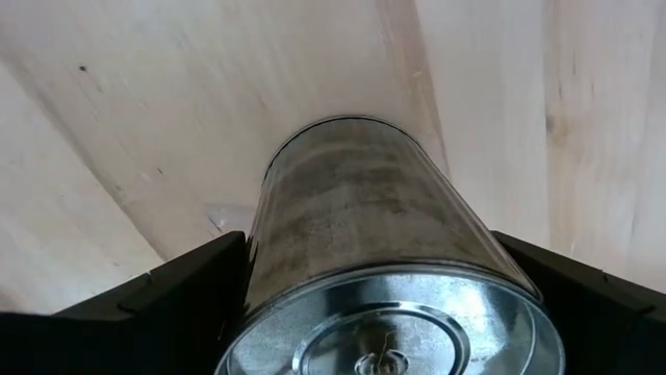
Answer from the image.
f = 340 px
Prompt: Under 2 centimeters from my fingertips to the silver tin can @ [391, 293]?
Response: No

